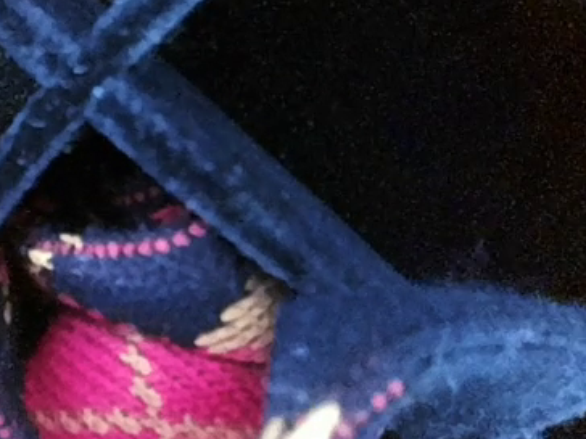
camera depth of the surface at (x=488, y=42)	10.1cm.
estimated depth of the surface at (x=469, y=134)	10.7cm.
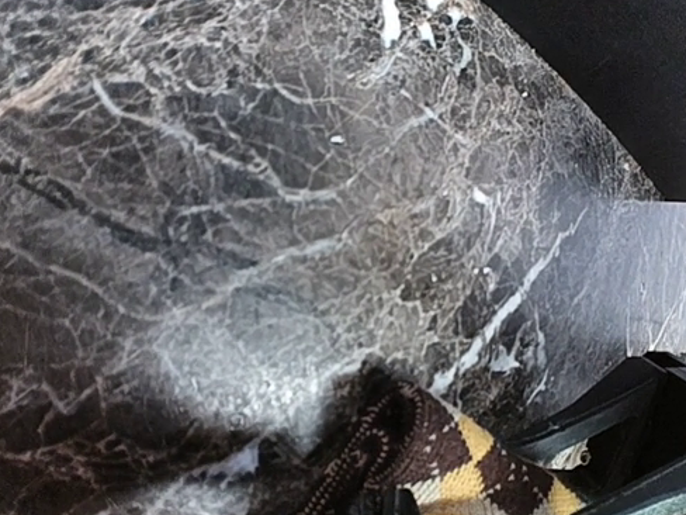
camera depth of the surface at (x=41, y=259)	6.3cm.
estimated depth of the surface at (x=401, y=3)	10.7cm.
